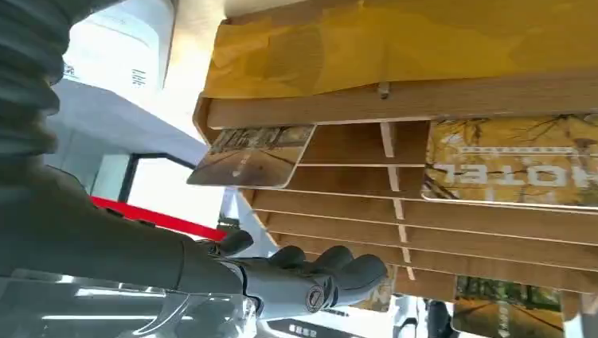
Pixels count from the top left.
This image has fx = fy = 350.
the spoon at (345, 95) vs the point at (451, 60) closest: not found
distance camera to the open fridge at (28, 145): no open fridge visible
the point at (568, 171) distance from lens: 109 mm
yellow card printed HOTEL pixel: (522, 160)
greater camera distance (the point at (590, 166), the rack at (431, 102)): the rack at (431, 102)
